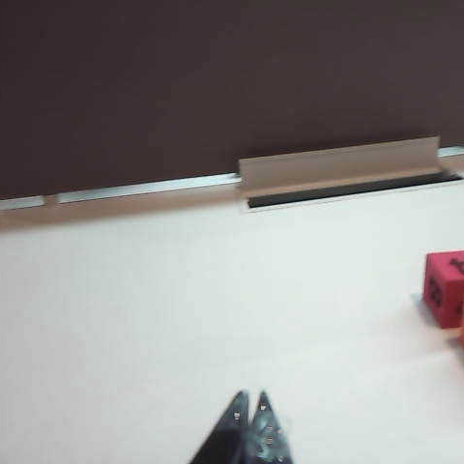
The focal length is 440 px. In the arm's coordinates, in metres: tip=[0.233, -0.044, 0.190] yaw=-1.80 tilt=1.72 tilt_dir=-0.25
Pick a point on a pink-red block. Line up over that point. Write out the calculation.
Pink-red block: pixel (460, 284)
Going straight down, the gripper lands: below the image
Gap right in the image ~ 0.140 m
Gap up in the image ~ 0.260 m
Image right, in the arm's axes = (cos(yaw), sin(yaw)) = (cos(-1.80), sin(-1.80)) = (-0.227, -0.974)
Image up, in the arm's axes = (-sin(yaw), cos(yaw)) = (0.974, -0.227)
Move = gap right * image right + gap up * image up = 0.140 * (-0.227, -0.974) + 0.260 * (0.974, -0.227) = (0.221, -0.195) m
New position = tip + move = (0.233, -0.044) + (0.221, -0.195) = (0.454, -0.239) m
Length of the move = sqrt(0.221**2 + (-0.195)**2) = 0.295 m
Lined up before moving (within 0.02 m)? 0.295 >= 0.02, so no
